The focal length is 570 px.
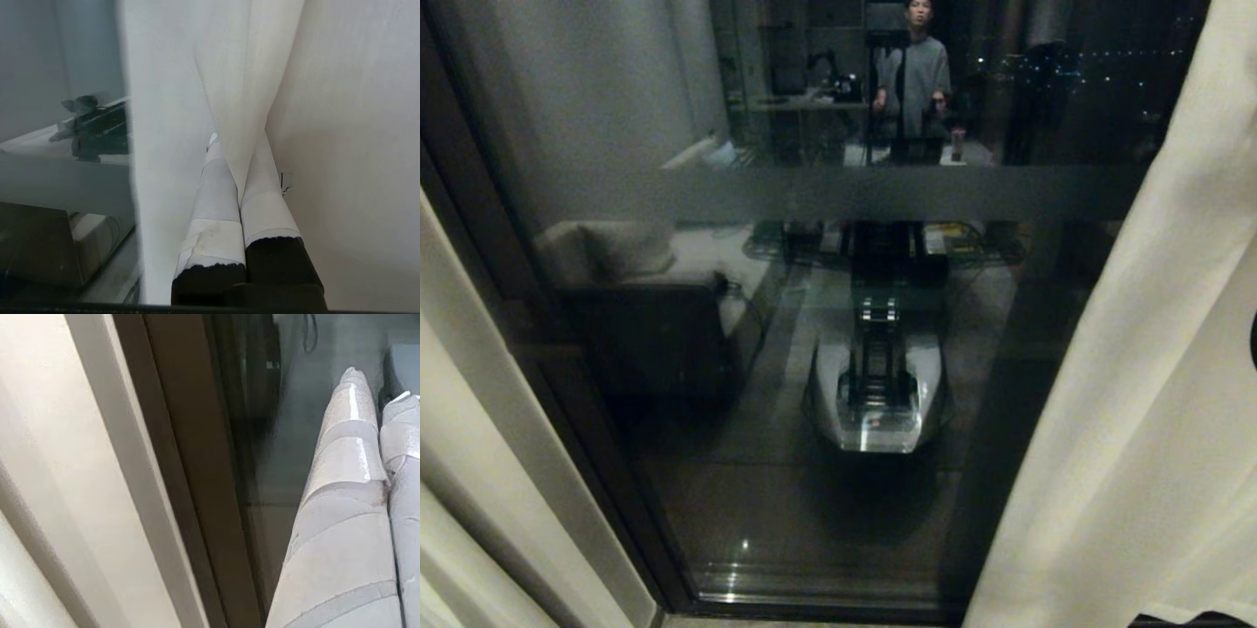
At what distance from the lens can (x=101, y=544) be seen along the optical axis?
2.623 feet

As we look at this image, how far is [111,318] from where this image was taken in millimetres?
633

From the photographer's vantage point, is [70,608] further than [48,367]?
Yes

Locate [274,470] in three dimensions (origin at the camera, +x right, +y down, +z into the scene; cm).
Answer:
(9.5, 0.0, 81.0)

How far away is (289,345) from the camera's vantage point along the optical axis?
0.673 m

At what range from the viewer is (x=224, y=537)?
2.932 ft

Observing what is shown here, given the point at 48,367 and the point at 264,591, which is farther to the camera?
the point at 264,591

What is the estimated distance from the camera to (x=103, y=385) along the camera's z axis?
64.7cm

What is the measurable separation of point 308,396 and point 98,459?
0.871ft

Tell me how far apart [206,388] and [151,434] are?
0.314 feet

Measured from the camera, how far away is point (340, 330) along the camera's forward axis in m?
0.648

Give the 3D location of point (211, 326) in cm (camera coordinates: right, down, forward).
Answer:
(0.5, -16.5, 65.9)

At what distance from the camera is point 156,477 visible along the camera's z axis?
79.1 centimetres

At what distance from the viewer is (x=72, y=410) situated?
645 mm

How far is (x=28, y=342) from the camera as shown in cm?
59.2

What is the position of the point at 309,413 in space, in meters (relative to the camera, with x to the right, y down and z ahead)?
(0.132, -0.075, 0.737)

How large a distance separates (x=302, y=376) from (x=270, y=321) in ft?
0.281

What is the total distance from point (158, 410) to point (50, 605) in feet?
0.950

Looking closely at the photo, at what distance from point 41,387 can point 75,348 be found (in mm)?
66

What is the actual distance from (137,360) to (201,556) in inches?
14.53
